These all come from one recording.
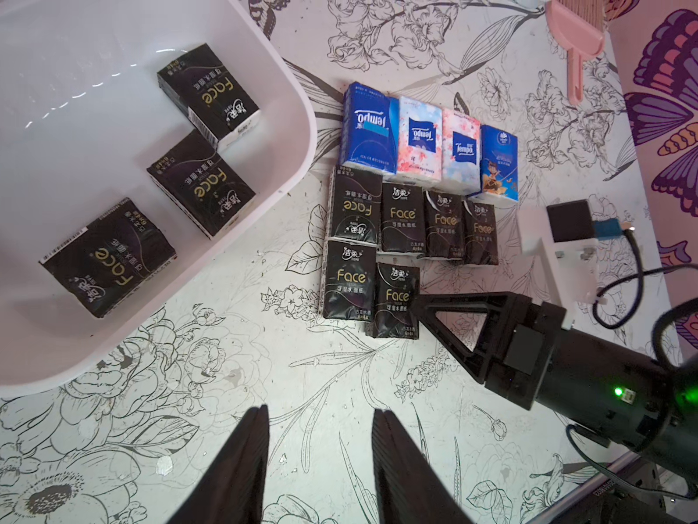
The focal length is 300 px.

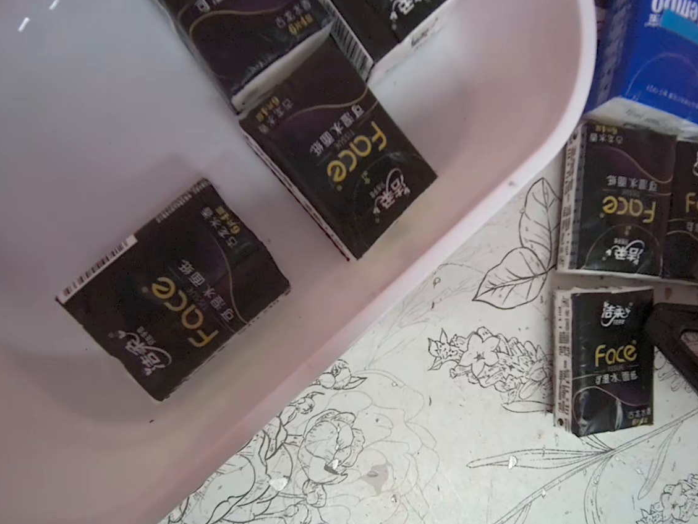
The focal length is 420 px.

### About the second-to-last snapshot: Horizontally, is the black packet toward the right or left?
left

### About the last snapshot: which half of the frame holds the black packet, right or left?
left

